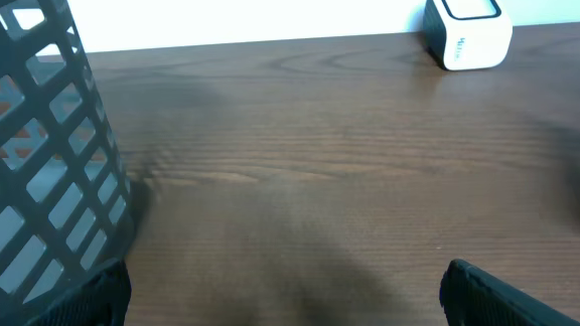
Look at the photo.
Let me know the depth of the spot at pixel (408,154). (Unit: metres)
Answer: About 0.336 metres.
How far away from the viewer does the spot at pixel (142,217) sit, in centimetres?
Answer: About 29.1 centimetres.
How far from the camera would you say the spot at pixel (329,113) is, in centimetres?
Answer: About 39.5 centimetres.
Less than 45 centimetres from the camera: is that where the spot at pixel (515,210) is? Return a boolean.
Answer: True
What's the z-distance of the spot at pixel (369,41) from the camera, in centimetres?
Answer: About 53.7 centimetres.
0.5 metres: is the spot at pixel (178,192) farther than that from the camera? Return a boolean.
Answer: False
